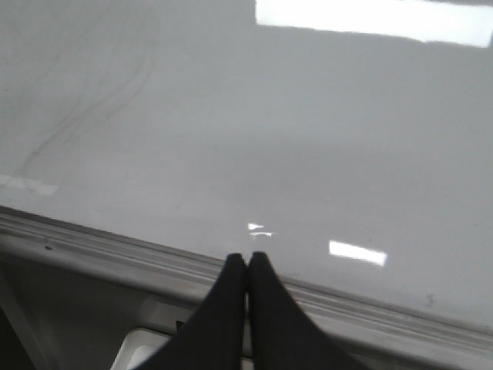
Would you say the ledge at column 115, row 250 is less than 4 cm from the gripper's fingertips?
no

